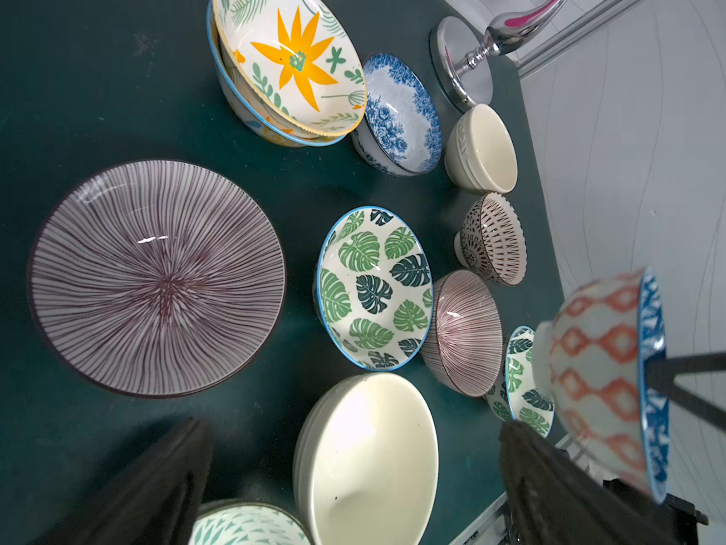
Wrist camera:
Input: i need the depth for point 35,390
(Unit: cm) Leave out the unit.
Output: 15.1
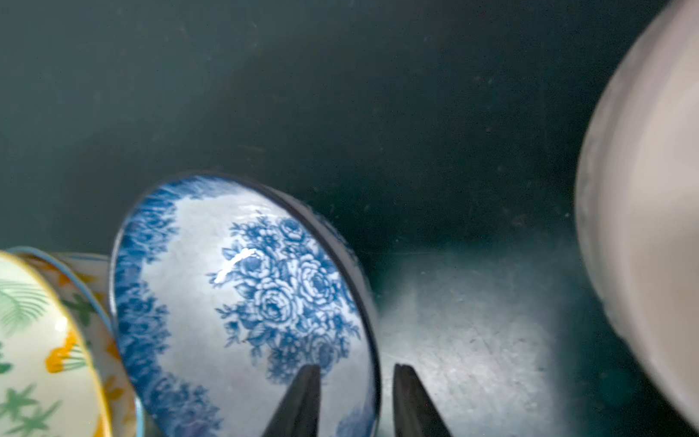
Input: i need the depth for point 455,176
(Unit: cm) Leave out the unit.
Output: 12.4
